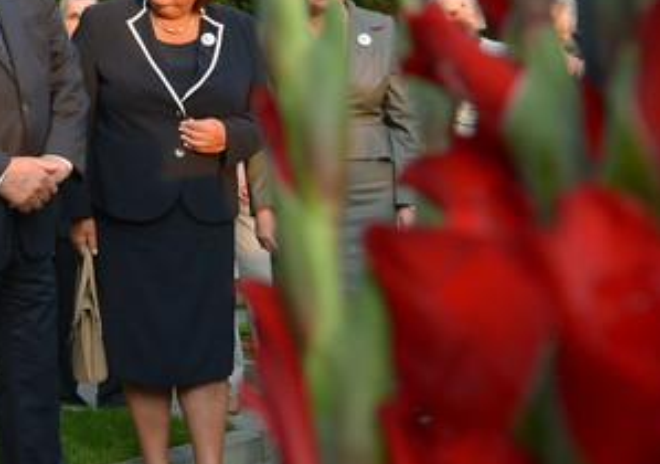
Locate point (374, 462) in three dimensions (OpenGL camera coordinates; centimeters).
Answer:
(1, -7, -42)

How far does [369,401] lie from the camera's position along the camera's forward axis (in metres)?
0.42

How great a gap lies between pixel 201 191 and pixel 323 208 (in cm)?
551

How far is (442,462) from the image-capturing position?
418 mm

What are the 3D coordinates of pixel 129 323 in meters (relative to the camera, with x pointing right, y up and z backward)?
(-0.89, -0.40, -6.03)

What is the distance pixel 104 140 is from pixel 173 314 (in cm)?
82

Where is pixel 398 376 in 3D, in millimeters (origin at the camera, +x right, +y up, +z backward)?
(22, -46, -439)

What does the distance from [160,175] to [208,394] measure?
41.6 inches

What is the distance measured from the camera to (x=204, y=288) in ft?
19.9

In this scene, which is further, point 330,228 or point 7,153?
point 7,153

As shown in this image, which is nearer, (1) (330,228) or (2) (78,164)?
(1) (330,228)

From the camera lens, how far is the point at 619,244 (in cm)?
38

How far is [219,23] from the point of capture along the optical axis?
19.6 ft

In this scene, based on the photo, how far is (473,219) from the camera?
0.42 m

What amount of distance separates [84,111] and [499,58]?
197 inches

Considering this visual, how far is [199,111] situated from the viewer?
5833 mm

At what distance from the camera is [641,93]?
41 cm

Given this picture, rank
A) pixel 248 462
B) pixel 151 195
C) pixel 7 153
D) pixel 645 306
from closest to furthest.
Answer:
pixel 645 306
pixel 7 153
pixel 151 195
pixel 248 462

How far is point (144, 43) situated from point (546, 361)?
5520mm

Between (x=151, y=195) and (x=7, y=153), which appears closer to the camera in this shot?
(x=7, y=153)

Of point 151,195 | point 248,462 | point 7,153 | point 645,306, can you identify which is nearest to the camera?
point 645,306

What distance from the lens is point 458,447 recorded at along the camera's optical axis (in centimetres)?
42

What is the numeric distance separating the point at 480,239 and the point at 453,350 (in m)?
0.03
